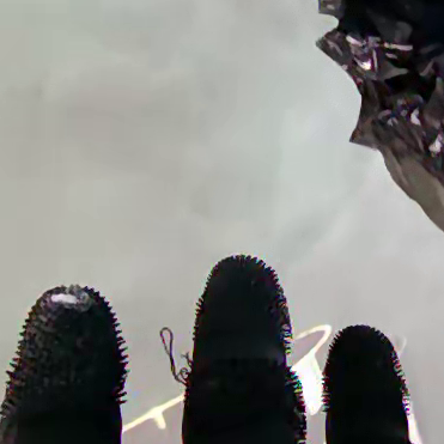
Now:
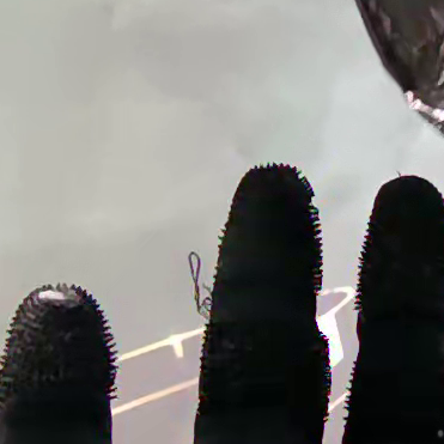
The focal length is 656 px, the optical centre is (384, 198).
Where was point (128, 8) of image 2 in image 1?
[58, 89]
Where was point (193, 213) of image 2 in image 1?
[155, 282]
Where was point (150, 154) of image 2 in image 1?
[102, 232]
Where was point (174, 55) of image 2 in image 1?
[112, 128]
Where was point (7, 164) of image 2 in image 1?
out of view
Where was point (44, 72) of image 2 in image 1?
out of view
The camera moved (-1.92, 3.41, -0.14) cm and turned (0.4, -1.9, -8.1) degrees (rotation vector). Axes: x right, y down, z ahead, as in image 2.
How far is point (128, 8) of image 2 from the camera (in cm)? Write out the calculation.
Same point in image 1: (58, 89)
Lens distortion: small
Corrected for the turn = (58, 89) rotated by (-0.4, 1.9, 8.1) degrees = (103, 53)
Disparity in y = 53 − 8 = 45 px
Pixels from centre = 53 − 198 = -145 px
Depth = (focal length × move down − pixels from centre × move ahead) ÷ disparity = (656 × 3.41 − (-145) × (-0.14)) ÷ 45 = (2236.96 − 20.3) ÷ 45 = 2216.66 ÷ 45 = 49.3 cm
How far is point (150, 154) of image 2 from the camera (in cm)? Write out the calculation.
Same point in image 1: (102, 232)
Lens distortion: small
Corrected for the turn = (102, 232) rotated by (-0.4, 1.9, 8.1) degrees = (125, 198)
Disparity in y = 198 − 154 = 44 px
Pixels from centre = 198 − 198 = 0 px
Depth = (focal length × move down − pixels from centre × move ahead) ÷ disparity = (656 × 3.41 − 0 × (-0.14)) ÷ 44 = (2236.96 − 0) ÷ 44 = 2236.96 ÷ 44 = 50.8 cm
